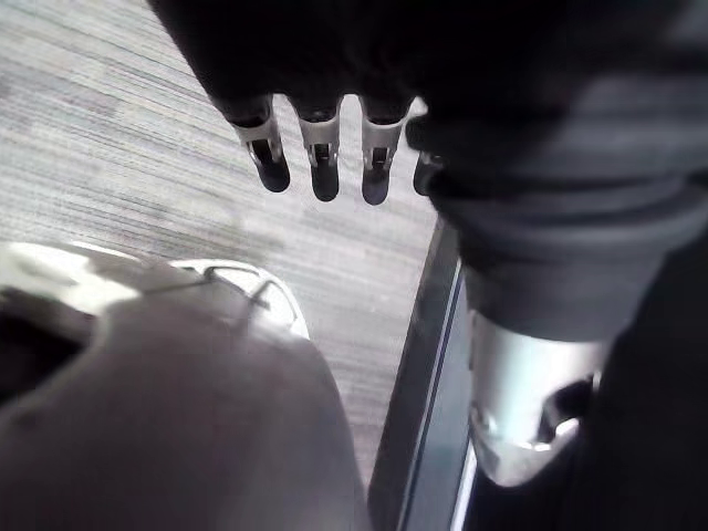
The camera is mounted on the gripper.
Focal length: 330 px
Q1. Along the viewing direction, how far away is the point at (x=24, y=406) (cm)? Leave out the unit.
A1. 9.6

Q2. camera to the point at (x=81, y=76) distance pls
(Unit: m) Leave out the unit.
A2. 0.484

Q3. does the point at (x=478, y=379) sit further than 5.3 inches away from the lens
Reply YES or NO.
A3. NO

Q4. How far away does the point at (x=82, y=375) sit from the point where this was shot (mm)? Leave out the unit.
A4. 112

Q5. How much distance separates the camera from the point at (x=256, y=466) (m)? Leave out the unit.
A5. 0.105

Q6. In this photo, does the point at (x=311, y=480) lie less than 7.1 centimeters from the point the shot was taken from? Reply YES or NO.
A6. NO

